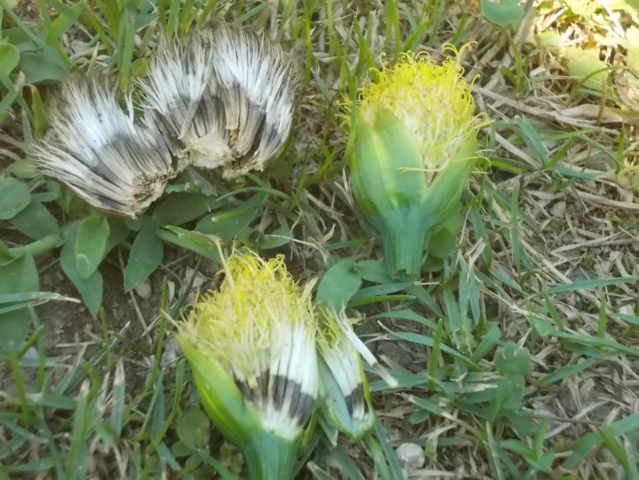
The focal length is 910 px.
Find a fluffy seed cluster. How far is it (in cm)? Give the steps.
Position in the image: (176, 121)
Opposite edges: (40, 171), (291, 73)
Size in the image = √((291 - 40)² + (171 - 73)²) = 269 px
True size ≈ 4.8 cm
Distance from the camera = focal length · true size / size in the image = 910 · 4.8 / 269 = 16.2 cm
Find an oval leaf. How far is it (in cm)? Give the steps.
Position in the image: (75, 277)
Opposite edges: (66, 231), (97, 314)
Size in the image = √((97 - 66)² + (314 - 231)²) = 89 px
True size ≈ 1.5 cm
Distance from the camera = focal length · true size / size in the image = 910 · 1.5 / 89 = 15.3 cm
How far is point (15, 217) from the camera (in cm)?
16.3
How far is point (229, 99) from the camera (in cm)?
16.4
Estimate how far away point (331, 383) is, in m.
0.153
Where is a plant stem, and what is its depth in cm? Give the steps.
Position in the image: (404, 241)
Opposite edges: (403, 281), (405, 207)
Size in the image = √((405 - 403)² + (281 - 207)²) = 74 px
True size ≈ 1.3 cm
Distance from the camera = focal length · true size / size in the image = 910 · 1.3 / 74 = 16.0 cm
